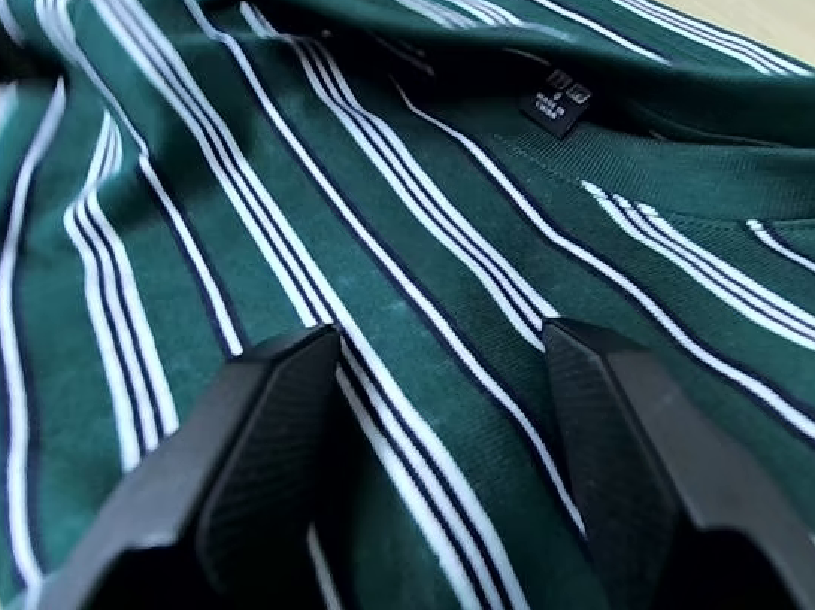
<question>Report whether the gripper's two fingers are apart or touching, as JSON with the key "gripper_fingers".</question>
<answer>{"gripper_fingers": "apart"}</answer>
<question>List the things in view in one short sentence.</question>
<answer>A green striped garment with a small black label, a bit of pale surface and two dark gripper fingers are in view.</answer>
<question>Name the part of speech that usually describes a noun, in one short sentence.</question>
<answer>An adjective usually describes a noun.</answer>
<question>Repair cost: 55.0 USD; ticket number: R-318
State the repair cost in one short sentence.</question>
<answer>The repair cost is 55.0 USD.</answer>
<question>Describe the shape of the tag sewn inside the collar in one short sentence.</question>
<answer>The tag is roughly rectangular.</answer>
